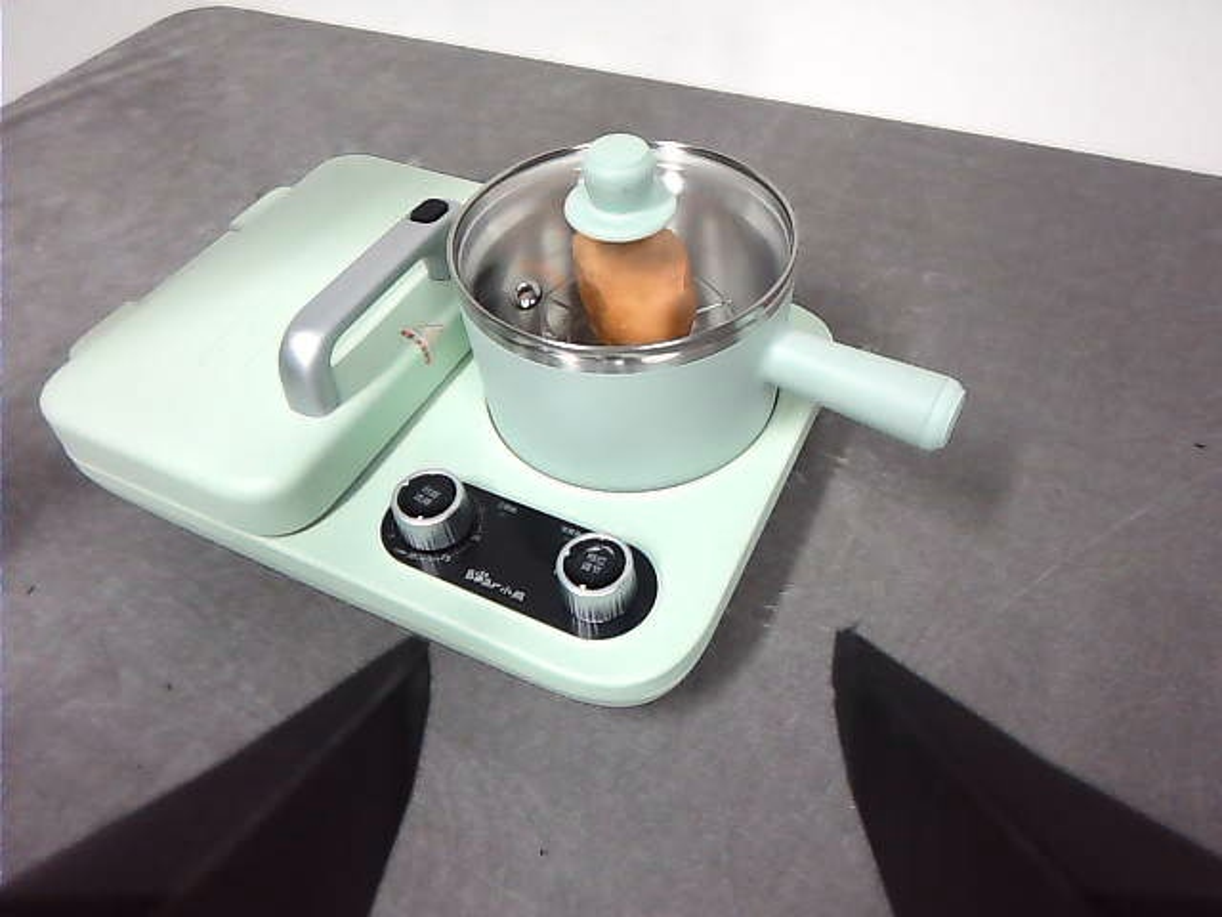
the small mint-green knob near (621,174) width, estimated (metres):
0.042
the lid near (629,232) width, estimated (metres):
0.102
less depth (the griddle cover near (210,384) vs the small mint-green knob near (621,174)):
small mint-green knob
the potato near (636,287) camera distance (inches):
15.0
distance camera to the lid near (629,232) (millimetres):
363
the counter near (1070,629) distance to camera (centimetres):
40.8
